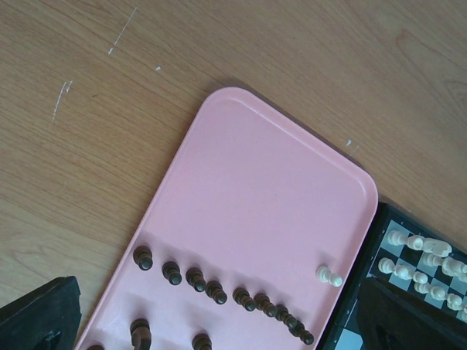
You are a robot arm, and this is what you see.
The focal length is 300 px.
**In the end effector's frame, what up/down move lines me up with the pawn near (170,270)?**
down 10 cm

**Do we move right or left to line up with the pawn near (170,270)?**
left

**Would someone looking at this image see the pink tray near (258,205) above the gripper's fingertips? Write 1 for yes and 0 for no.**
1

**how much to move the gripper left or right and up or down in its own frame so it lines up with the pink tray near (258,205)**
right 4 cm / down 7 cm

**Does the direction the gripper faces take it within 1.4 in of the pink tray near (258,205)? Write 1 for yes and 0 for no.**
0

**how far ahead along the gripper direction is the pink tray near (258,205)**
roughly 19 cm

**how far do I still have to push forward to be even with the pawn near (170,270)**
roughly 13 cm

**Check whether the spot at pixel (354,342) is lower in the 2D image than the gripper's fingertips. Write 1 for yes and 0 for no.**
1

